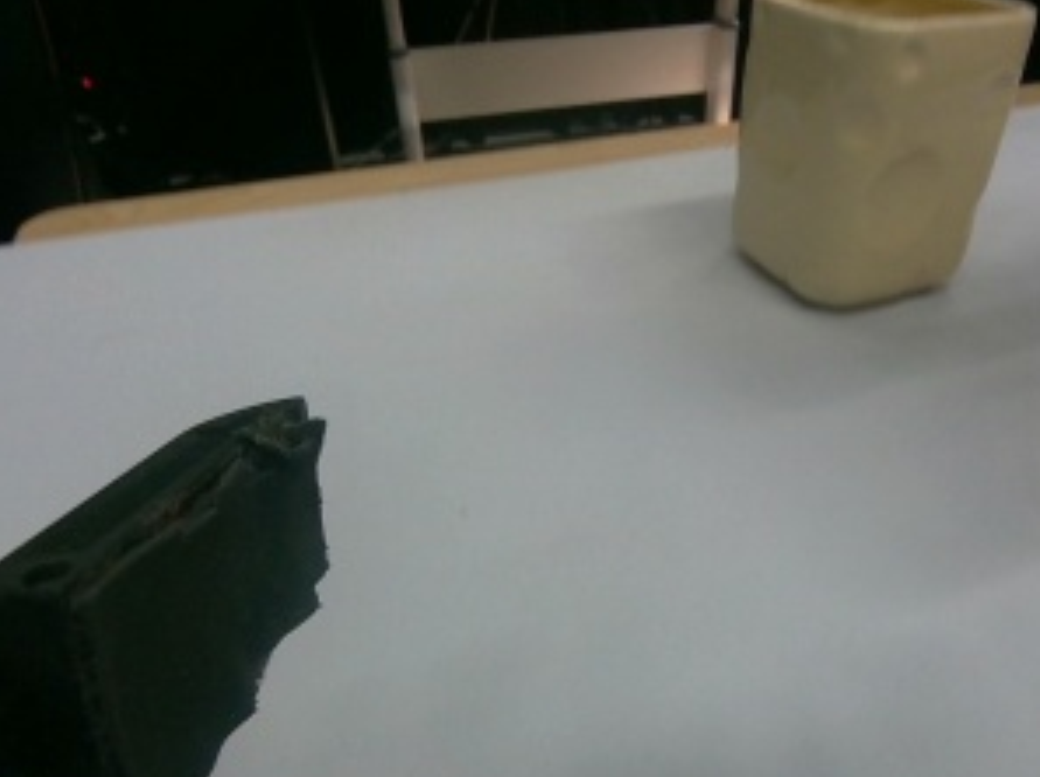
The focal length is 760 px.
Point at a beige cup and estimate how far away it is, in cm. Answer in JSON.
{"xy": [884, 61], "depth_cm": 25.1}
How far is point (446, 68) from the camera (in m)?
1.617
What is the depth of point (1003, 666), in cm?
18.5
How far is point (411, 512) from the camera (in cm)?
22.4
